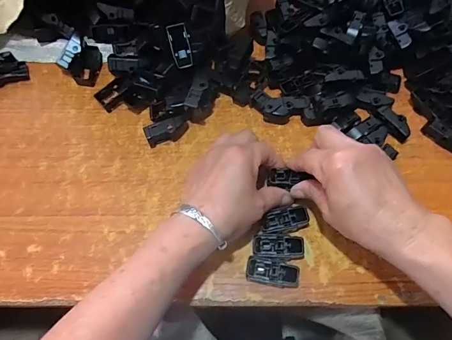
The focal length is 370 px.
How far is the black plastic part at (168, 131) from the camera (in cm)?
42.2
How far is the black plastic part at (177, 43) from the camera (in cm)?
43.8
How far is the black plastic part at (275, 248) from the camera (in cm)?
36.6
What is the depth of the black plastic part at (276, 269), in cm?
35.5
